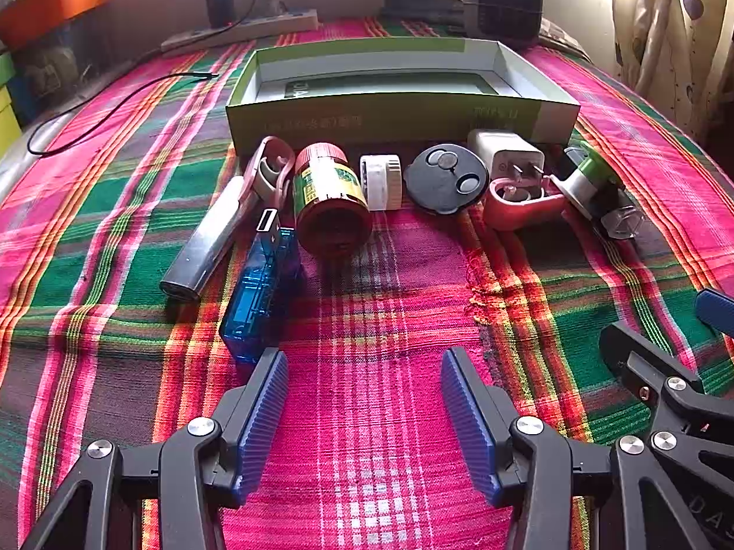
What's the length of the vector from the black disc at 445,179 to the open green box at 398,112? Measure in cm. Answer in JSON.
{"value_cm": 6.3}
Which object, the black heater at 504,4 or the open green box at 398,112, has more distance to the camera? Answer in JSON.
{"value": "black heater"}
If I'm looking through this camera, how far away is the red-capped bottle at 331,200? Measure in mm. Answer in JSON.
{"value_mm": 139}
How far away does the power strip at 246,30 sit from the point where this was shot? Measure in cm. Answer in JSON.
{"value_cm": 45.1}
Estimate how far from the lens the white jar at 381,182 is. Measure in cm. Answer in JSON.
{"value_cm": 16.4}
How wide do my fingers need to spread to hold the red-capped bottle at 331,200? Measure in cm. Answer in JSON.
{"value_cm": 2.9}
